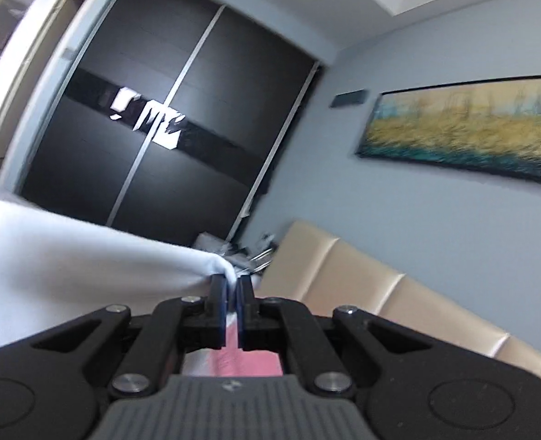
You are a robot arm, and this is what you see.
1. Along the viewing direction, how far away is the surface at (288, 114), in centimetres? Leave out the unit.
263.6
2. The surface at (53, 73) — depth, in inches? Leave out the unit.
75.8
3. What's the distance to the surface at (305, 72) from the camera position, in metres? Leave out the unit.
2.620
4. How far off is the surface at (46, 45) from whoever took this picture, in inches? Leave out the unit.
107.3
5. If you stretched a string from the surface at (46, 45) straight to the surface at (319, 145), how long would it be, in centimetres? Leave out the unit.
301.1
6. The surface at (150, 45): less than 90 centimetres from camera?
No
